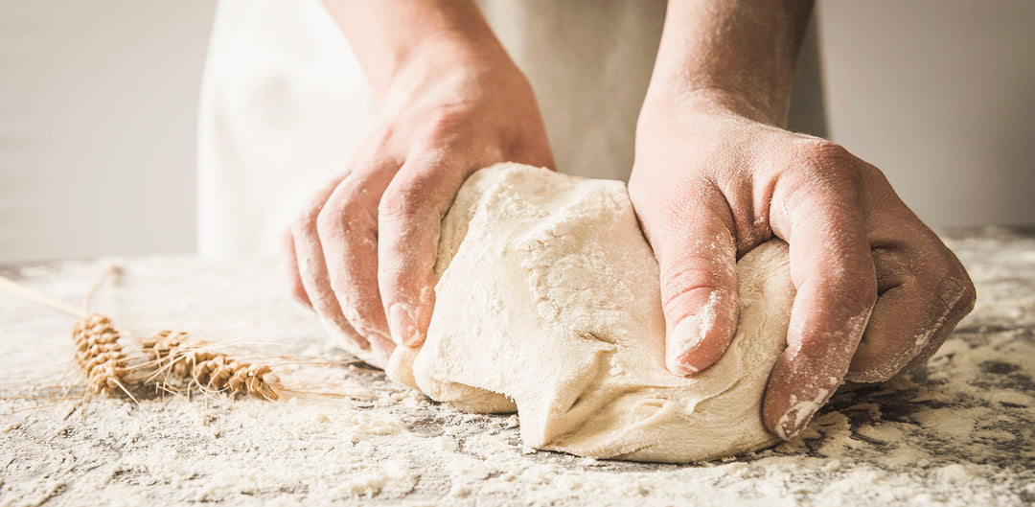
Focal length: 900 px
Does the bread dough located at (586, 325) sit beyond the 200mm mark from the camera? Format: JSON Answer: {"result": true}
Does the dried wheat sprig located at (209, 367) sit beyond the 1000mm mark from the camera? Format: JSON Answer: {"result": false}
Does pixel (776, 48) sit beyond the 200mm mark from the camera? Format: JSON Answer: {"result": true}
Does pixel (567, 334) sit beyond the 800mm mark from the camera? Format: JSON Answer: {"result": false}
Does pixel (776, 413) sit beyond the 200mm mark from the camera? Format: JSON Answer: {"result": true}
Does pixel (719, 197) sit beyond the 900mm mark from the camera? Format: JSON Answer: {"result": false}
